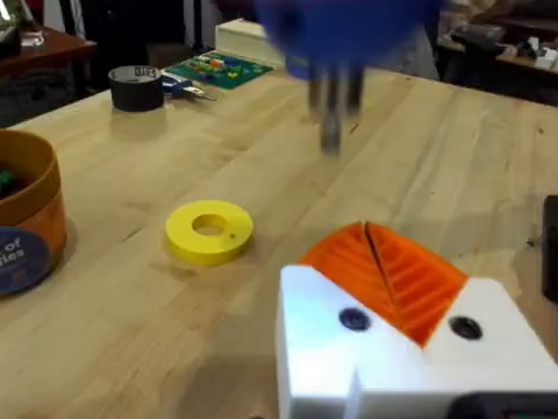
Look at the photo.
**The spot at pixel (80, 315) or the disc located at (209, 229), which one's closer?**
the spot at pixel (80, 315)

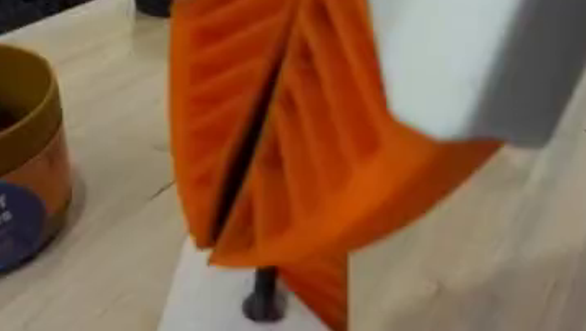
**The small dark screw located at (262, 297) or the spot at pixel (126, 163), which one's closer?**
the small dark screw located at (262, 297)

